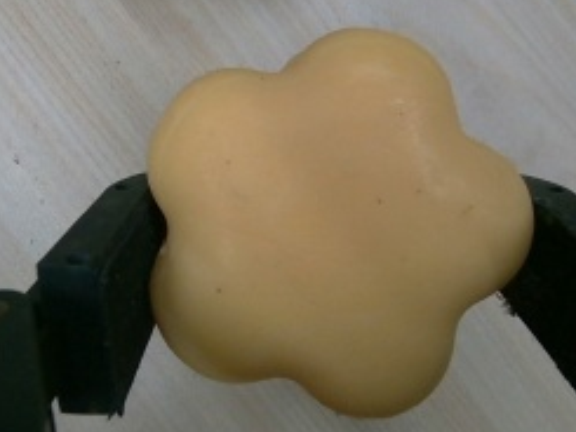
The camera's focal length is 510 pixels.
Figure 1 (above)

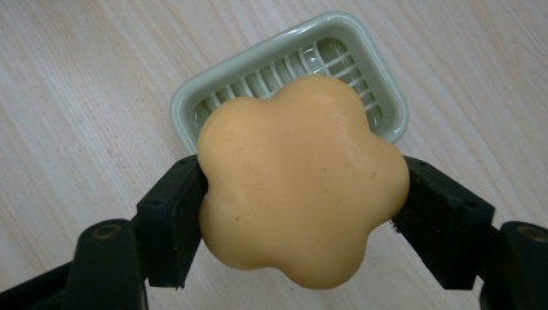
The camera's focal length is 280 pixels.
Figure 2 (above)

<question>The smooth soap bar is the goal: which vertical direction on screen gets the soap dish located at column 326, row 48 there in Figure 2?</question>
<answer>down</answer>
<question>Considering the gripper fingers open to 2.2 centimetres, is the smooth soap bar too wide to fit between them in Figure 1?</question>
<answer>yes</answer>
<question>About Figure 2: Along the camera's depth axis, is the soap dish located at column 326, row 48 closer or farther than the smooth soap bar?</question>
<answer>farther</answer>
